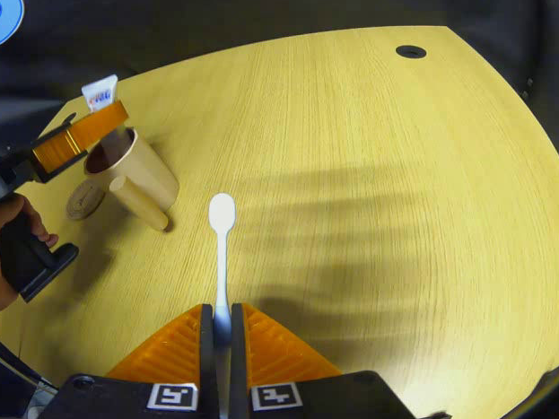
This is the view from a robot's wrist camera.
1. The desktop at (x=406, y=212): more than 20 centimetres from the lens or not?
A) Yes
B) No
A) Yes
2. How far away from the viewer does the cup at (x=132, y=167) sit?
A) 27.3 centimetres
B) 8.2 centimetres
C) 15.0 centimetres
A) 27.3 centimetres
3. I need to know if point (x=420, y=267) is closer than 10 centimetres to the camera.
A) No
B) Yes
A) No
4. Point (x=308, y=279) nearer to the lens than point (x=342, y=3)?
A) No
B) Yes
B) Yes
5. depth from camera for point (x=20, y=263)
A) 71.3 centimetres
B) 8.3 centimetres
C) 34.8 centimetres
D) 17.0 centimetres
D) 17.0 centimetres
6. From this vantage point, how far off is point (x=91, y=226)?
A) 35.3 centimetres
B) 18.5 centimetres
A) 35.3 centimetres
